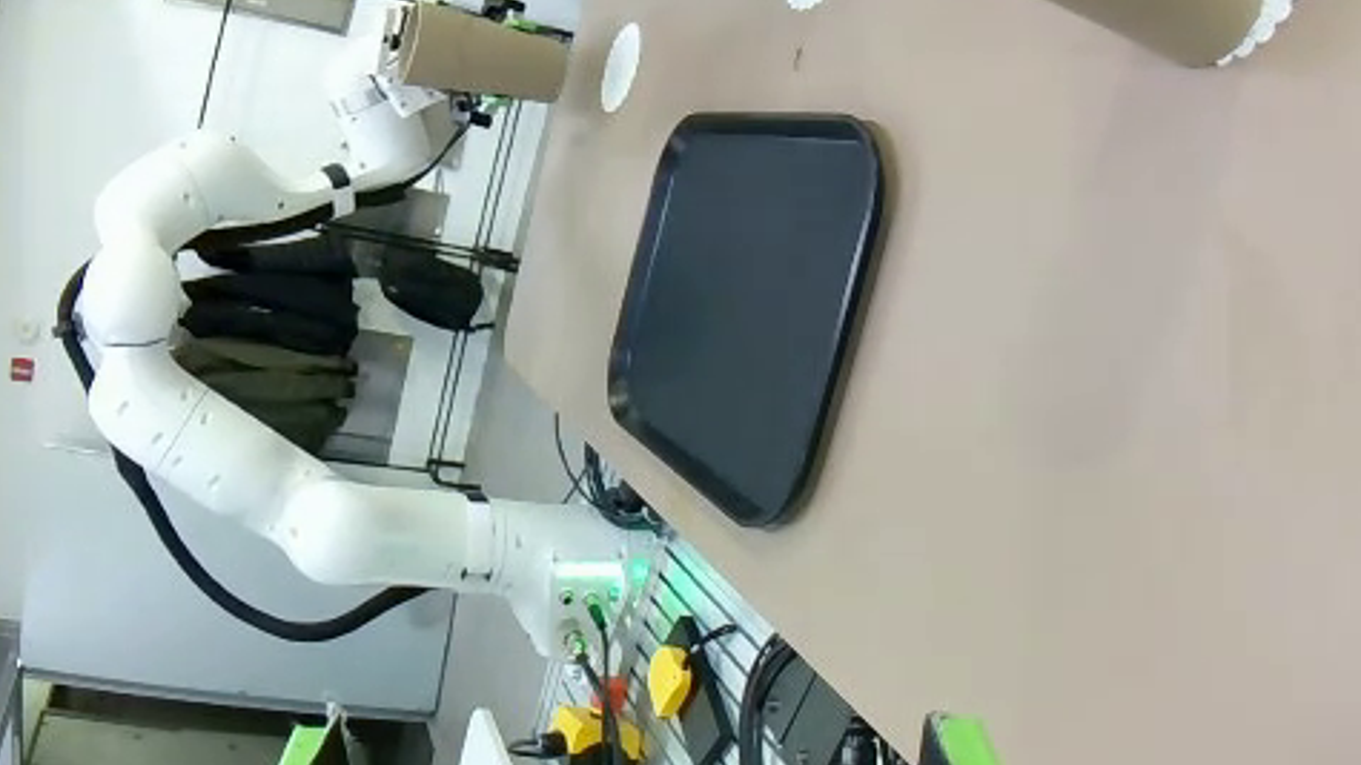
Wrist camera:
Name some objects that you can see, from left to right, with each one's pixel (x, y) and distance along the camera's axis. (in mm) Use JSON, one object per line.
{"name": "brown cardboard tube", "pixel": [442, 47], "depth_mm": 990}
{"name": "white paper doily", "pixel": [620, 70], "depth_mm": 1034}
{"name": "black tray", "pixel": [740, 308], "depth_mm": 717}

